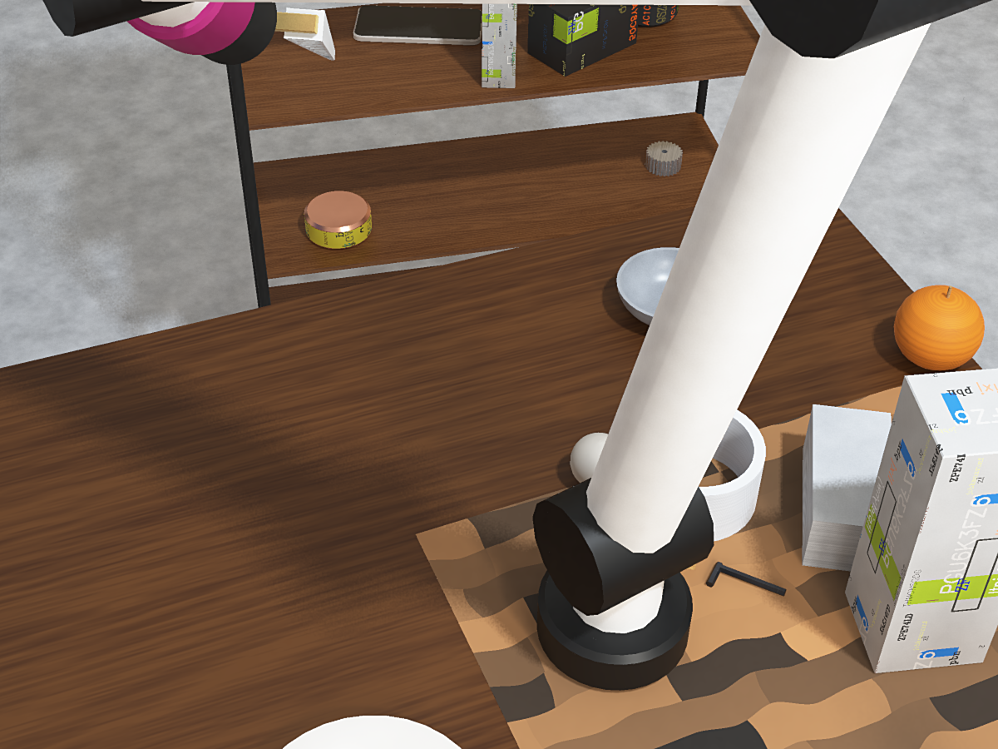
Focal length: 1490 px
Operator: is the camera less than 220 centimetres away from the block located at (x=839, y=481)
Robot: Yes
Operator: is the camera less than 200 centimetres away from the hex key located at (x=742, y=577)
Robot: Yes
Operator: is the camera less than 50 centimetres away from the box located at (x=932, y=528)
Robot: No
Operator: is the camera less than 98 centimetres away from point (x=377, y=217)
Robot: No
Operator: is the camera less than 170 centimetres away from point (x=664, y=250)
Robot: Yes
